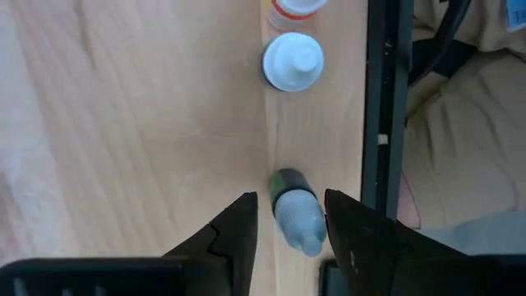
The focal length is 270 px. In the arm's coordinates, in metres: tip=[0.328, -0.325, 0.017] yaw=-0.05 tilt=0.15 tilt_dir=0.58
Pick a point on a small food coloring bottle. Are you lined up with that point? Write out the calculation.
Small food coloring bottle: at (293, 215)
Where the gripper would land: (289, 197)
Error right in the picture ~ -0.001 m
Error up in the picture ~ -0.001 m
Picture right, in the arm's axes = (cos(yaw), sin(yaw)) = (cos(-0.05), sin(-0.05)) = (0.999, -0.050)
Picture up, in the arm's axes = (-sin(yaw), cos(yaw)) = (0.050, 0.999)
Move = error right * picture right + error up * picture up = -0.001 * (0.999, -0.050) + (-0.001) * (0.050, 0.999) = (-0.001, -0.001) m
Goal = tip + move = (0.328, -0.325) + (-0.001, -0.001) = (0.327, -0.326) m
Distance to move = sqrt((-0.001)**2 + (-0.001)**2) = 0.001 m
Lined up (within 0.02 m)? 0.001 < 0.02, so yes
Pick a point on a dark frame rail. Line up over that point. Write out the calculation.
Dark frame rail: at (386, 107)
Where the gripper would land: (289, 197)
Error right in the picture ~ 0.046 m
Error up in the picture ~ 0.034 m
Picture right, in the arm's axes = (cos(yaw), sin(yaw)) = (cos(-0.05), sin(-0.05)) = (0.999, -0.050)
Picture up, in the arm's axes = (-sin(yaw), cos(yaw)) = (0.050, 0.999)
Move = error right * picture right + error up * picture up = 0.046 * (0.999, -0.050) + 0.034 * (0.050, 0.999) = (0.048, 0.032) m
Goal = tip + move = (0.328, -0.325) + (0.048, 0.032) = (0.376, -0.293) m
Distance to move = sqrt(0.048**2 + 0.032**2) = 0.058 m
Already lined up (within 0.02 m)? 0.058 >= 0.02, so no
